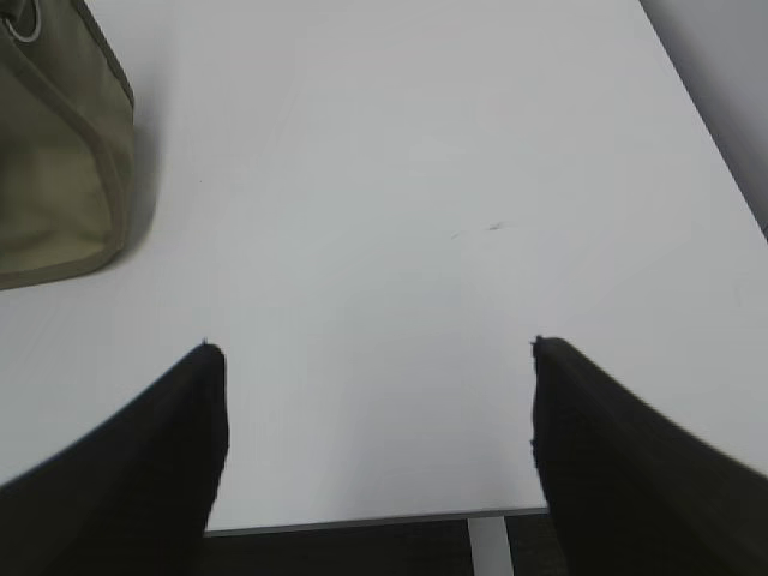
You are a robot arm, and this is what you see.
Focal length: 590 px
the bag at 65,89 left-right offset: 180 millimeters to the left
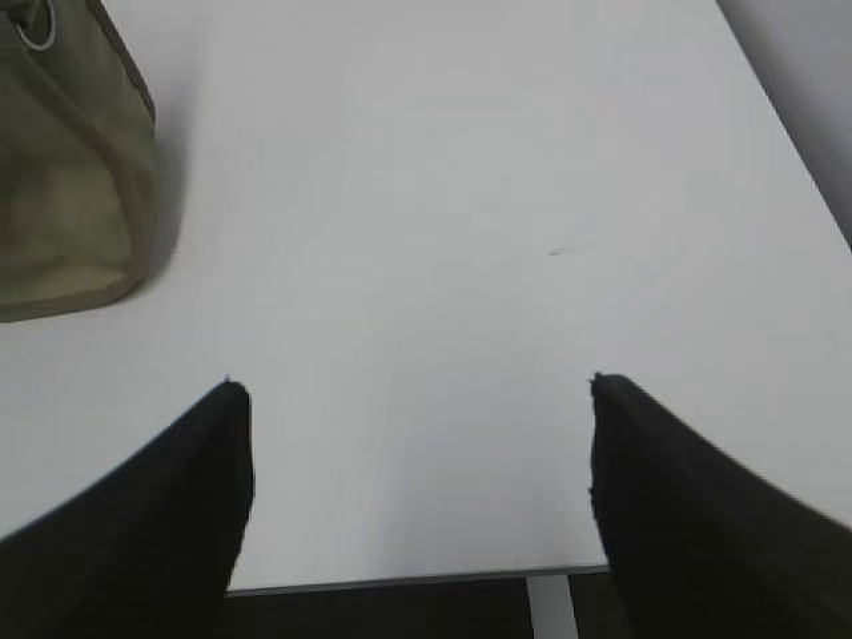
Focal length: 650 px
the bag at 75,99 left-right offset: 175 millimeters to the left
